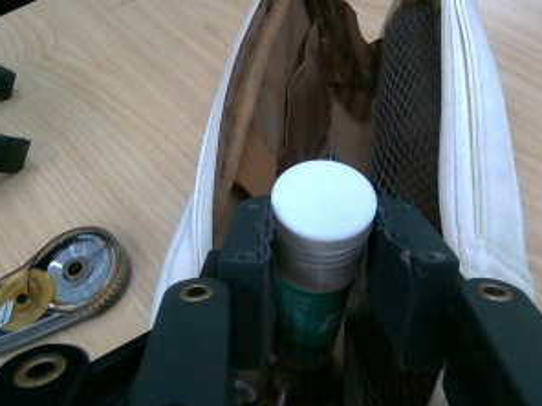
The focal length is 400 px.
Please tell me the depth of the glue stick @ (x=321, y=251) as seen from the camera. I need it in cm. A rough figure will do.

9

When you look at this picture and think about how far things are from the camera, which would you say is nearer, the spot at pixel (x=26, y=119) or the spot at pixel (x=52, y=262)?

spot at pixel (x=52, y=262)

So is the spot at pixel (x=229, y=326) further from the camera than 3.3cm, would you say? Reply YES or NO.

YES.

Depth check: which is nearer the camera, the spot at pixel (x=493, y=200) or the spot at pixel (x=412, y=11)?

spot at pixel (x=493, y=200)

What's the depth of the spot at pixel (x=535, y=59) in this frame, in cm? A rough figure will do.

27

How far does the camera sit from the spot at pixel (x=213, y=88), in cm? A rough figure will do.

29

